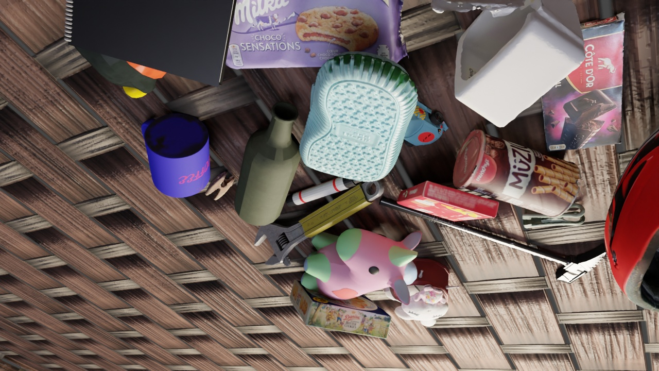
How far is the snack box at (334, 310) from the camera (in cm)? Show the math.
Edges: (290, 299), (391, 321)
Physical span ≈ 18.1 cm
Span in the image = √((391 − 290)² + (321 − 299)²) = 103 px
Focal length ≈ 470 px
Depth = focal length × physical span ÷ span in the image = 470 × 18.1 ÷ 103 = 82.6 cm
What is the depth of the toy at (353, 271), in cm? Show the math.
Edges: (303, 263), (416, 271)
Physical span ≈ 18.2 cm
Span in the image = √((416 − 303)² + (271 − 263)²) = 113 px
Depth = focal length × physical span ÷ span in the image = 470 × 18.2 ÷ 113 = 75.7 cm
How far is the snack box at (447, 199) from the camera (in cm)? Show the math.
Edges: (402, 190), (494, 217)
Physical span ≈ 12.2 cm
Span in the image = √((494 − 402)² + (217 − 190)²) = 96 px
Depth = focal length × physical span ÷ span in the image = 470 × 12.2 ÷ 96 = 59.7 cm
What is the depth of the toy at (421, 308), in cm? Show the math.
Edges: (394, 309), (448, 309)
Physical span ≈ 8.7 cm
Span in the image = 448 − 394 = 54 px
Depth = focal length × physical span ÷ span in the image = 470 × 8.7 ÷ 54 = 75.7 cm
